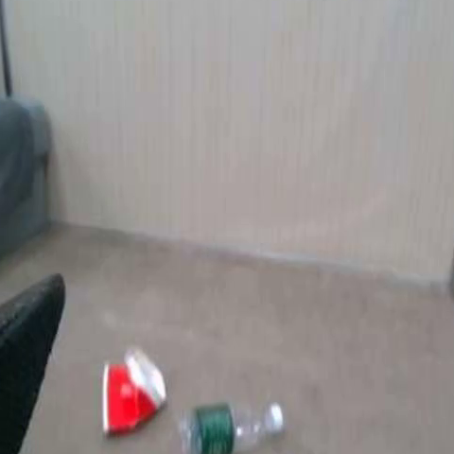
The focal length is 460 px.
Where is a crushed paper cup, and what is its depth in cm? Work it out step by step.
Position in the image: (132, 383)
Opposite edges: (104, 392), (165, 390)
Span in pixels = √((165 - 104)² + (392 - 390)²) = 61 px
True span ≈ 10.0 cm
Depth = focal length · true span / span in pixels = 460 · 10.0 / 61 = 75.4 cm
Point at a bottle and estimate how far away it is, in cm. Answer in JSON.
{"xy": [218, 430], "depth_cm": 63.4}
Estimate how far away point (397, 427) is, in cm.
74.9
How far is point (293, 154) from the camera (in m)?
1.221
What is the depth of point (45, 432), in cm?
70.3
